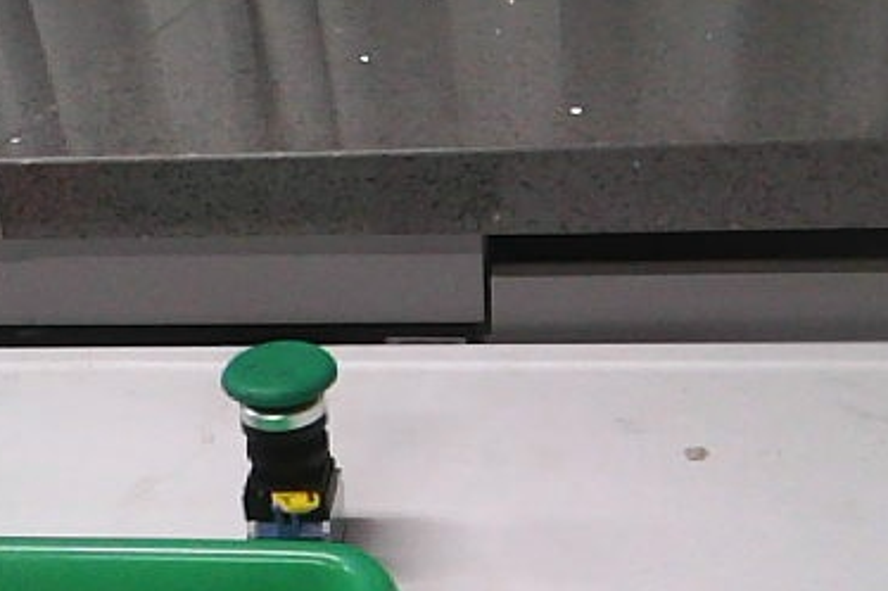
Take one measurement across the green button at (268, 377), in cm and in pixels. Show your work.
Physical size ≈ 3.7 cm
Edges: (224, 384), (335, 368)
Size in the image = √((335 - 224)² + (384 - 368)²) = 112 px
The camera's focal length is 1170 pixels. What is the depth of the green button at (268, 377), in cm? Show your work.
Distance = focal length · physical size / size in the image = 1170 · 3.7 / 112 = 38.7 cm
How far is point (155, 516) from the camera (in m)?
0.45
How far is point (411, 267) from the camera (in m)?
0.55
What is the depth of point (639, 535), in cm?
42.1
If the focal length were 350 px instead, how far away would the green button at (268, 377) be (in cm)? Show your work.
Distance = focal length · physical size / size in the image = 350 · 3.7 / 112 = 11.6 cm
